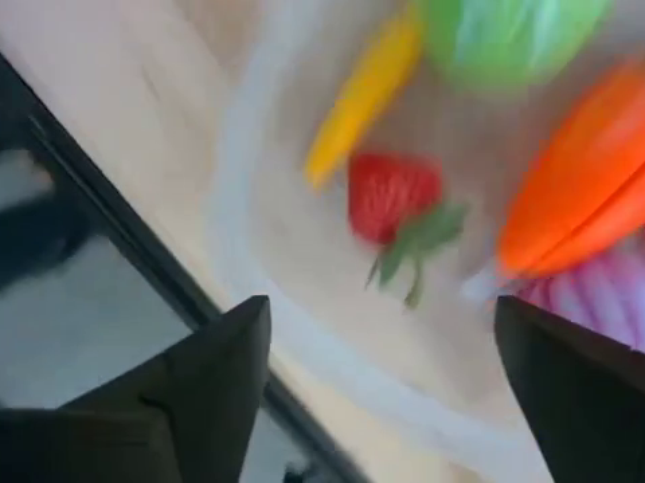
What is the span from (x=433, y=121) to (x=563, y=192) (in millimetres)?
49

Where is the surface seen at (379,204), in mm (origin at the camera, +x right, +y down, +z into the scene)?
(19, -12, 146)

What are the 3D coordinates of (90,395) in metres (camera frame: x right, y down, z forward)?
(-0.032, 0.021, 0.062)

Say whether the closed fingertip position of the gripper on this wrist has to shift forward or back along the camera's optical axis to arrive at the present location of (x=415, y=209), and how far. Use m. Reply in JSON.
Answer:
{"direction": "forward", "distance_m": 0.039}

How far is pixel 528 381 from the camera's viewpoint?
0.088 metres

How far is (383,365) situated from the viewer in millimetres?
194

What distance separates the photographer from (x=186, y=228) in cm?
20.5

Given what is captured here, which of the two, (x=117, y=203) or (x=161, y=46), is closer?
(x=161, y=46)

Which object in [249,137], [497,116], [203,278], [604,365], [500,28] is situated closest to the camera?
[604,365]

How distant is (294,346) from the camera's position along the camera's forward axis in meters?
0.203

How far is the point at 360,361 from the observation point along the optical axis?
19.6 centimetres

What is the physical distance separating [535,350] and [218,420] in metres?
0.062

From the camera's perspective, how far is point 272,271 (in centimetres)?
20.2

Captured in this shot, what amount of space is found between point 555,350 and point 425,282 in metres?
0.097

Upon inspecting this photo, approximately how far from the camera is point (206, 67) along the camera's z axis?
0.565ft

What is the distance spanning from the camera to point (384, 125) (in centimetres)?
15.2

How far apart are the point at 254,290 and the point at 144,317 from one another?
65 millimetres

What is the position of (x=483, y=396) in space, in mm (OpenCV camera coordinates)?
(74, 71, 194)

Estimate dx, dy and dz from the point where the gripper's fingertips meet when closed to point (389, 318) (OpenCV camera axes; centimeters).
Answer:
(1.0, 1.4, 7.7)

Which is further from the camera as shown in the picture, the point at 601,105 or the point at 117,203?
the point at 117,203

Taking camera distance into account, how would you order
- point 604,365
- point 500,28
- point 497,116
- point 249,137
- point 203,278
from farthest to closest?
point 203,278 > point 249,137 > point 497,116 > point 500,28 > point 604,365

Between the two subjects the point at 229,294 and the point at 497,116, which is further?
the point at 229,294

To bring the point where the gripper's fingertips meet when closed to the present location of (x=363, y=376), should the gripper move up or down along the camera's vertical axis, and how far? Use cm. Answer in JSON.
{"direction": "down", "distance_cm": 4.3}

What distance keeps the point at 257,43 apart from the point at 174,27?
3.2 centimetres

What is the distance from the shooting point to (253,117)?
0.582 feet

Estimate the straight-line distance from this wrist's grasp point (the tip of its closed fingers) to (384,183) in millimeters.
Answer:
52

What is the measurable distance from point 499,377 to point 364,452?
0.079 meters
